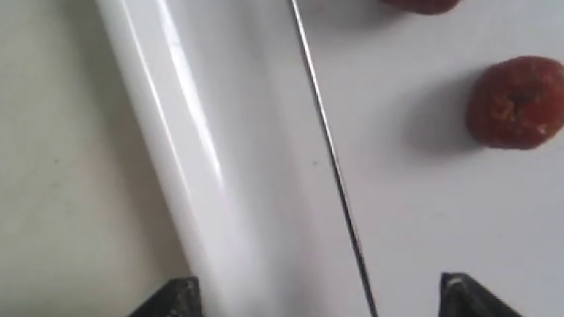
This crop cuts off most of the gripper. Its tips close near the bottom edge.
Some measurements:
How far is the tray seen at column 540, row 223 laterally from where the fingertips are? 0.067 m to the right
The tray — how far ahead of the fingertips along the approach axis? 0.036 m
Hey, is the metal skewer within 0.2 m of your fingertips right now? Yes
